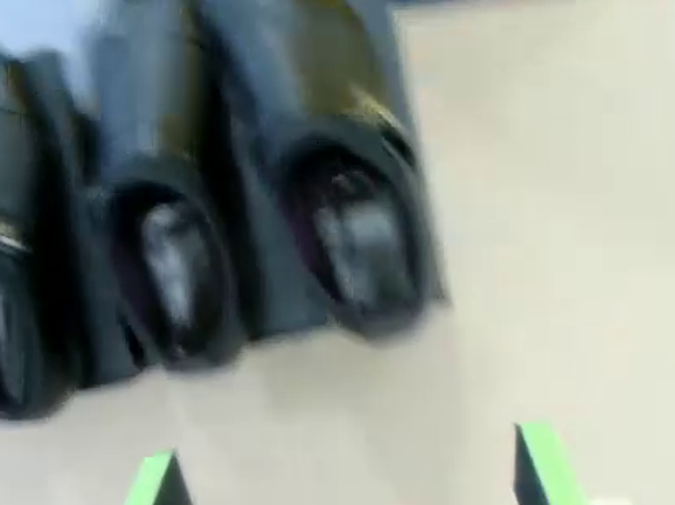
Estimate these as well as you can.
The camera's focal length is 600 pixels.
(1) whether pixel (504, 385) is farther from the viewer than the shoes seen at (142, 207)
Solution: yes
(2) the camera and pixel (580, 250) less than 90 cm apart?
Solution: yes
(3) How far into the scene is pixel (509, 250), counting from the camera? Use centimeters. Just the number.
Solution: 46.0
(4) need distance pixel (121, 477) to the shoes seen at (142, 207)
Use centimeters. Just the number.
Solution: 26.5
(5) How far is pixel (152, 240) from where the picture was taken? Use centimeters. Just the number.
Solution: 31.2
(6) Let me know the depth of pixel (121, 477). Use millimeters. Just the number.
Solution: 448
